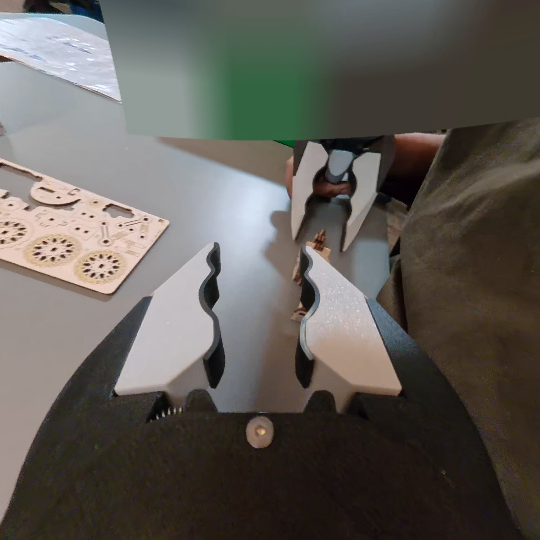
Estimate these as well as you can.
Which is closer to the camera if you compare point [14, 361] and point [475, 243]?

Point [14, 361]

please estimate depth for point [370, 336]

7.8 cm

How far back from the lens is point [307, 237]?

28.1 cm

Estimate how far point [475, 243] lies from point [370, 336] in the physical scene.

17.6 cm

please estimate depth for point [517, 506]

13.4 cm

